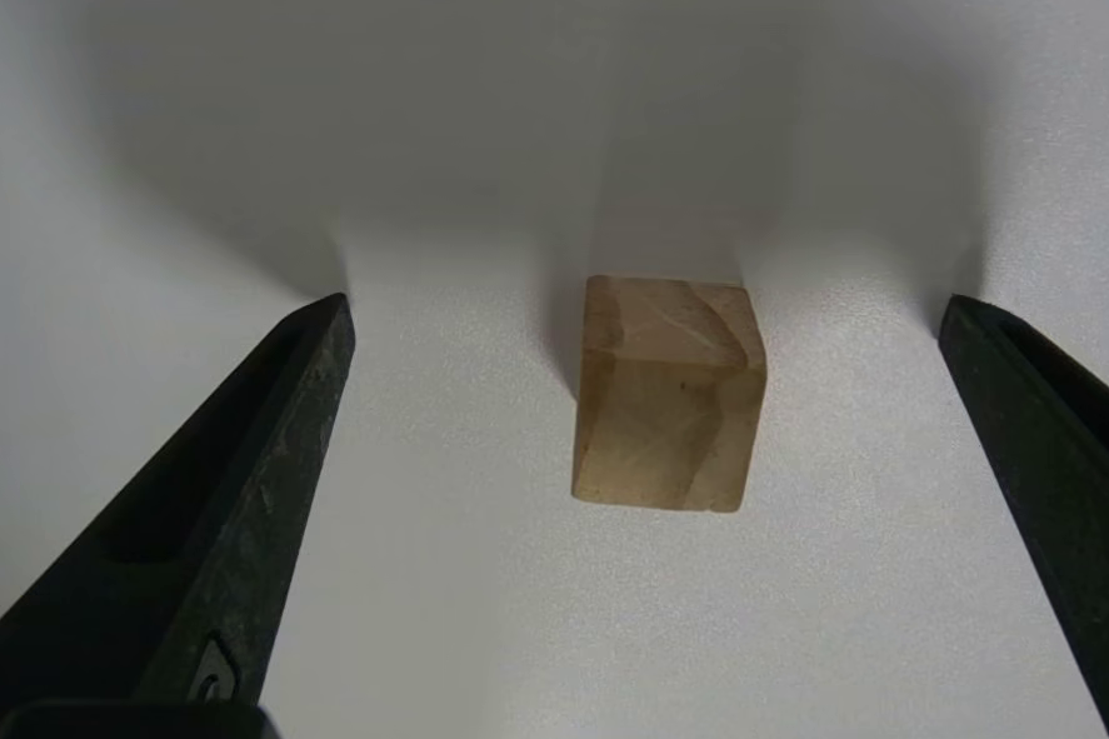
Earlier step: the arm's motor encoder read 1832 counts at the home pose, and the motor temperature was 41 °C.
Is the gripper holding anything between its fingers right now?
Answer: No, the fingers are open and not touching anything between them.
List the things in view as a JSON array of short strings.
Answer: ["wooden block", "left gripper finger", "right gripper finger", "pale flat surface"]
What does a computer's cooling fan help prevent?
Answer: It helps prevent the computer's parts from overheating.
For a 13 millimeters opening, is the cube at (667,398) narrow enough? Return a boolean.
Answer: False
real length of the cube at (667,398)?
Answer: Estimated 36 millimeters.
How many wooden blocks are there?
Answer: There is one wooden block.
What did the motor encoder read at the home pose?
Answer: The motor encoder read 1832 counts at the home pose.
